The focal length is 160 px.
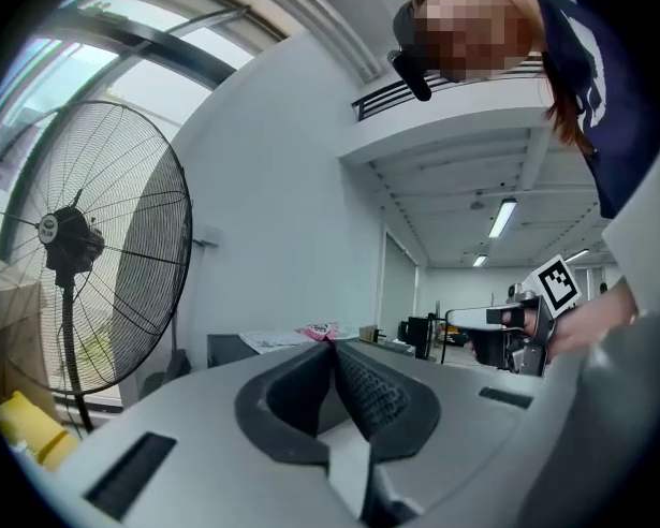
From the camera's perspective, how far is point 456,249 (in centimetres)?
416.8

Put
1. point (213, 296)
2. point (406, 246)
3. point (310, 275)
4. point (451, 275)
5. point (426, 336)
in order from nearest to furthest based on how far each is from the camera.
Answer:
point (213, 296)
point (310, 275)
point (426, 336)
point (406, 246)
point (451, 275)

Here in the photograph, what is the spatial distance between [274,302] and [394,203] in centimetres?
262.3

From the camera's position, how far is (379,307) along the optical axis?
90.47 inches

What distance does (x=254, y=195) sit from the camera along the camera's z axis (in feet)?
2.961

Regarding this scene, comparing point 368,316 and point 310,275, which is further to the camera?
point 368,316

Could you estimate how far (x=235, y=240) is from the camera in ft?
2.693

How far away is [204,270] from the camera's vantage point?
69.2cm

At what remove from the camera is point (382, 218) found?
251.2 cm

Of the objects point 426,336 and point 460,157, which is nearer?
point 460,157

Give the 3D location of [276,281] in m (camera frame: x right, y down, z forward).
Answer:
(-0.348, 0.115, 1.026)

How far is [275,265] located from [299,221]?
1.275 ft

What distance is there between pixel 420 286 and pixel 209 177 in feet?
20.727

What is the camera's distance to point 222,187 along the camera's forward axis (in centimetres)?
74.9

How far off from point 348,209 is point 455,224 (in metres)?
2.837

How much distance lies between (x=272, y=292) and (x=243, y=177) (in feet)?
2.380

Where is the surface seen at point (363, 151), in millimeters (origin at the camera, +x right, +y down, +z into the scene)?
(340, -1168, 1475)

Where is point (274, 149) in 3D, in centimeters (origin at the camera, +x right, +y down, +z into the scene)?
(-39.9, -81.0, 98.5)

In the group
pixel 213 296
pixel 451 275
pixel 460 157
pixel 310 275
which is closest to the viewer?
pixel 213 296

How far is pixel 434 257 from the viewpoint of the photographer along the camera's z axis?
5087 mm

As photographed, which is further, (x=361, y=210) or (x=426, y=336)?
(x=426, y=336)

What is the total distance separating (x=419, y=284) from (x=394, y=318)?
8.819 feet

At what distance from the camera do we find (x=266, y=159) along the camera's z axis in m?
0.948
